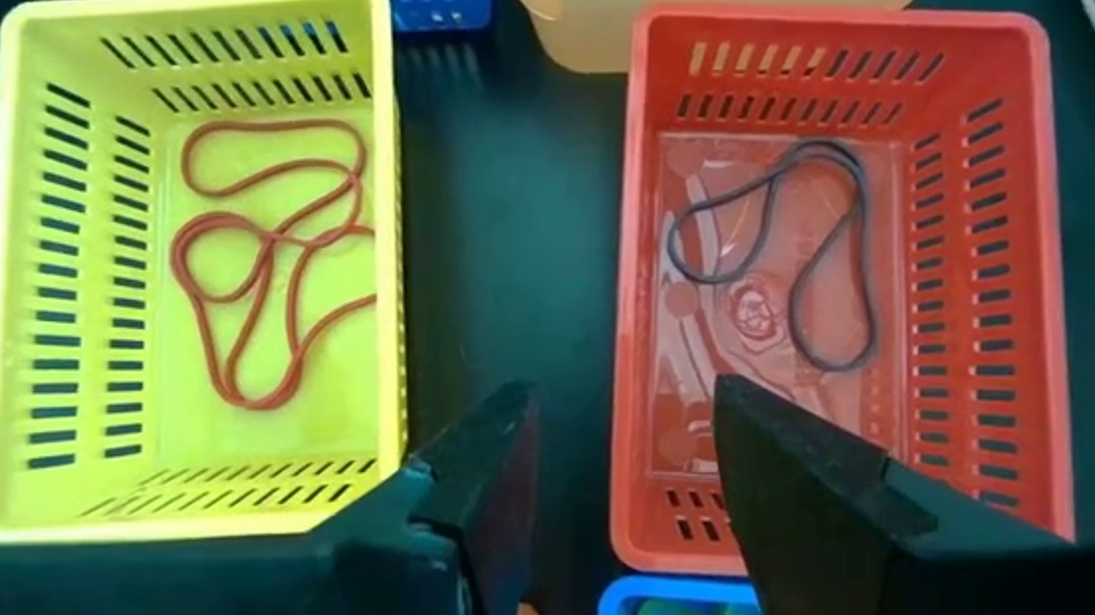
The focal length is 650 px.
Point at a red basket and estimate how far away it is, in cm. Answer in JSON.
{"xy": [921, 84], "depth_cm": 19.9}
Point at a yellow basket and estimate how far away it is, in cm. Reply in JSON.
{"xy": [118, 457], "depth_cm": 20.7}
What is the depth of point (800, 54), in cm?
19.0
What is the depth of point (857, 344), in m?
0.218
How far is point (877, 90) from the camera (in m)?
0.204
